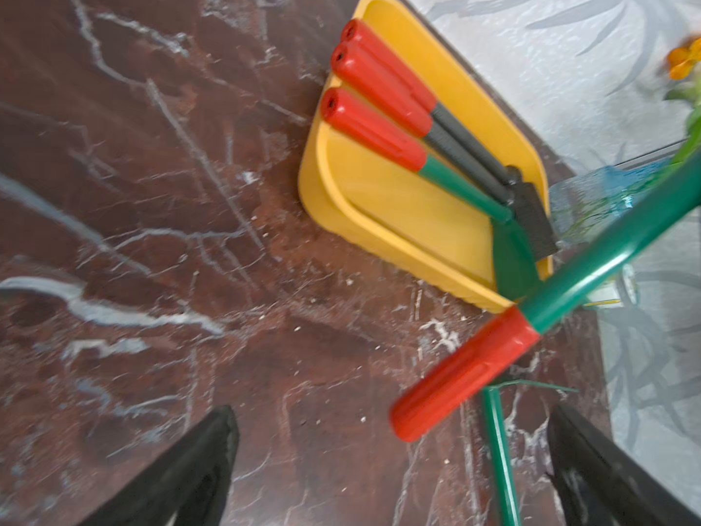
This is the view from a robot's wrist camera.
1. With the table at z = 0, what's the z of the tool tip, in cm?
18.2
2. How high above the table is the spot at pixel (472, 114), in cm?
4.8
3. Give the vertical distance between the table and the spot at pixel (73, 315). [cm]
0.0
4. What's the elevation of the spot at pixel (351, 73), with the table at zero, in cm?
8.9
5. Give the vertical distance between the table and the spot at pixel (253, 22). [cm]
0.0
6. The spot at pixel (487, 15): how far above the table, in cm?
5.4
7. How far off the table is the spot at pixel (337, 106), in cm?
9.4
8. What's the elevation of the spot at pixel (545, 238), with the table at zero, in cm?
7.6
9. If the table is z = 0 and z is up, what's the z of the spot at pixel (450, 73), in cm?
6.3
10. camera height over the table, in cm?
26.3
